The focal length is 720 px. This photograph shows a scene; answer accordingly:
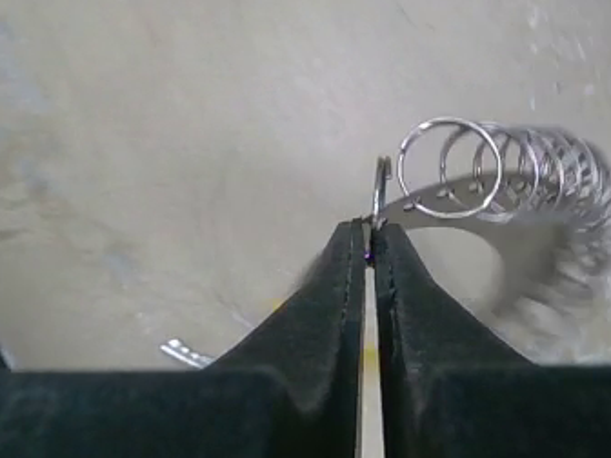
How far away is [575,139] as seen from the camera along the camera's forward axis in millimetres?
305

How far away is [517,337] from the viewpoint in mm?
307

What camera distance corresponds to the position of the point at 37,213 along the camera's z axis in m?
0.357

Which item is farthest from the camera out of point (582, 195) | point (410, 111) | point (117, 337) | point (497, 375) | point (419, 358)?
point (117, 337)

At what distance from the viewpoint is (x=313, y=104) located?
1.093ft

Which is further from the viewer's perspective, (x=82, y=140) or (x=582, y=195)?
(x=82, y=140)

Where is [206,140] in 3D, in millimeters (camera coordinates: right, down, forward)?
(-46, -42, 343)

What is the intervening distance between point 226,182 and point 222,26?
3.03 inches

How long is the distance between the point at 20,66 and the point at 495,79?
23.5 centimetres

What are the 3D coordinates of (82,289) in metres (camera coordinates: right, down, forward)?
(-0.104, 0.028, 0.350)

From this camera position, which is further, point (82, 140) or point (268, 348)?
point (82, 140)

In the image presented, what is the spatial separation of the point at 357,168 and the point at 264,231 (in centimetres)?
5.2

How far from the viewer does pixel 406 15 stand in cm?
32.7

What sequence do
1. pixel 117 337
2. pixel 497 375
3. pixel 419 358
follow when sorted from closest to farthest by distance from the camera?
1. pixel 497 375
2. pixel 419 358
3. pixel 117 337

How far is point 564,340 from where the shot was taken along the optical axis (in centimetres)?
30.3

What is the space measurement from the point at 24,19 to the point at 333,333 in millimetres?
337

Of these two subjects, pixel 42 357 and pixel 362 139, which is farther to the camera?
pixel 42 357

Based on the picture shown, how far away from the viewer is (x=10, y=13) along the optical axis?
370 mm

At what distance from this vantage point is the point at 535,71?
1.027 feet

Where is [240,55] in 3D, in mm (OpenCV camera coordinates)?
(-31, -84, 343)

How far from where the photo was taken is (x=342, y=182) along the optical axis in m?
0.328

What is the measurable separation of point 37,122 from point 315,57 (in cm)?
14.2

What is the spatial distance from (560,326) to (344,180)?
11.5cm
